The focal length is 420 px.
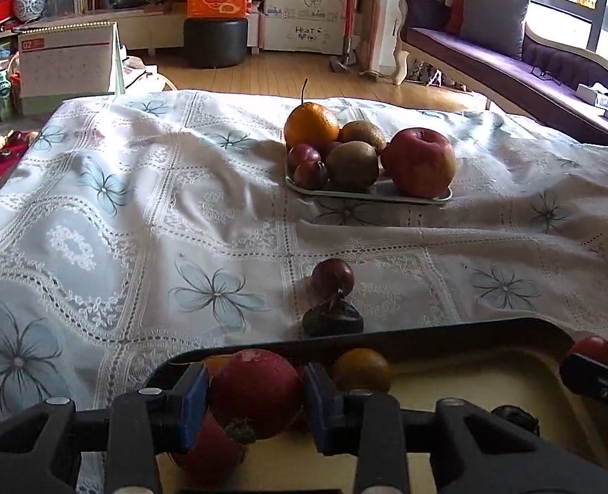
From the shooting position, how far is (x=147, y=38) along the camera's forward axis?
2504mm

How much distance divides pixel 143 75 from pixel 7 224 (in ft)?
3.047

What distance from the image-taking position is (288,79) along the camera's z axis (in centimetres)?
227.3

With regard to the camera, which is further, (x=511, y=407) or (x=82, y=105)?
(x=82, y=105)

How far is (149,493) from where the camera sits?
2.24 inches

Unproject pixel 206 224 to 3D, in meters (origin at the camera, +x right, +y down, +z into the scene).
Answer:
(-0.096, -0.023, 0.411)

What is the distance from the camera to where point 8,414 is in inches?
6.25

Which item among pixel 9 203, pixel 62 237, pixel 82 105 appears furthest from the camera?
pixel 82 105

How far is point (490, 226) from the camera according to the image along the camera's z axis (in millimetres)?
459

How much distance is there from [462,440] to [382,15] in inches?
107.59

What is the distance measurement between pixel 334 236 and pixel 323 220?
1.21 inches

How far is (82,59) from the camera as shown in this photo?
2.573 ft

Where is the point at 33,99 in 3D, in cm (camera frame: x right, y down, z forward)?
(-64.1, -37.1, 82.7)

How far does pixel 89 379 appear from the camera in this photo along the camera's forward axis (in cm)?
23.3

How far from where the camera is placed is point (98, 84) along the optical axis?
31.93 inches

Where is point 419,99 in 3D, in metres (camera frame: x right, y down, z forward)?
(0.676, -0.850, 2.280)

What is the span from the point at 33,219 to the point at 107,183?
0.126 m

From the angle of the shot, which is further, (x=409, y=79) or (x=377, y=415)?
(x=409, y=79)

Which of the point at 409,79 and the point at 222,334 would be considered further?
the point at 409,79

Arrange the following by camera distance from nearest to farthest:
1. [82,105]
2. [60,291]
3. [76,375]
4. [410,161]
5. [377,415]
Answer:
[377,415], [76,375], [60,291], [410,161], [82,105]

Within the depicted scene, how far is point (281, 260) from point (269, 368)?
0.259 meters

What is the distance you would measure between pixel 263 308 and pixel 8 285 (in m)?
0.196

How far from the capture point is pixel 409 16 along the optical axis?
6.932 ft
